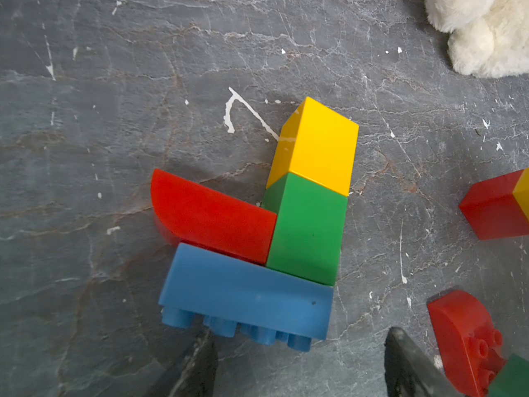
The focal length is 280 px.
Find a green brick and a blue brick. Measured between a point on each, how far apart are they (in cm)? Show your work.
Green brick: pixel (310, 209), depth: about 12.0 cm
Blue brick: pixel (222, 288), depth: about 9.7 cm
Gap in the image plane: about 4.0 cm
Depth gap = 12.0 - 9.7 = 2.3 cm
Distance = sqrt(gap in the image plane^2 + depth gap^2) = sqrt(4.0^2 + 2.3^2) = 4.6 cm
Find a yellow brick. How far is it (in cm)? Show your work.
Pixel: (316, 148)
Edge pixels: (309, 179), (321, 103)
Apparent size = sqrt((321 - 309)^2 + (179 - 103)^2) = 77 px
True size: about 3.7 cm
Depth = focal length * true size / apparent size = 280 * 3.7 / 77 = 13.5 cm
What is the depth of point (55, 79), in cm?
11.6
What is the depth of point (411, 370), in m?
0.075
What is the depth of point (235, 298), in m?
0.098
